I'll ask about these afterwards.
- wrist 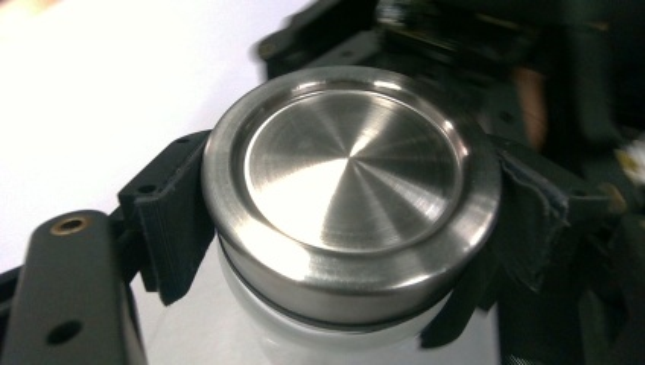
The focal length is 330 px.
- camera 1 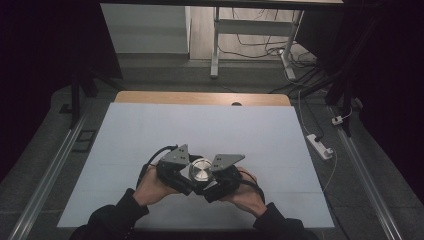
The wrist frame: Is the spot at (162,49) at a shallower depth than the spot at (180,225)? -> No.
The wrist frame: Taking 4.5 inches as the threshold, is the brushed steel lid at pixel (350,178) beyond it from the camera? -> No.
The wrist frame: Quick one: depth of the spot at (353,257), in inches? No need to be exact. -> 3
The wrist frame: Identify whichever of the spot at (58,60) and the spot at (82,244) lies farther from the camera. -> spot at (58,60)
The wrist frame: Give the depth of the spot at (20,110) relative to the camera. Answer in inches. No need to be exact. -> 12
